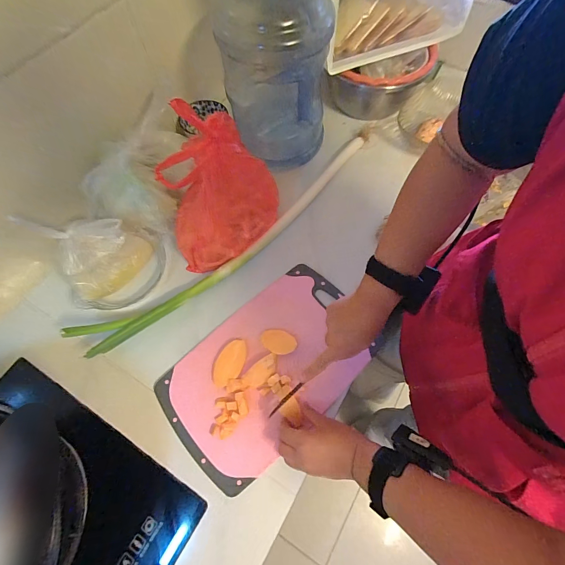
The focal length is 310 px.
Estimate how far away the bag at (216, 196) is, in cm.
51.3
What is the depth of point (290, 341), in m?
0.504
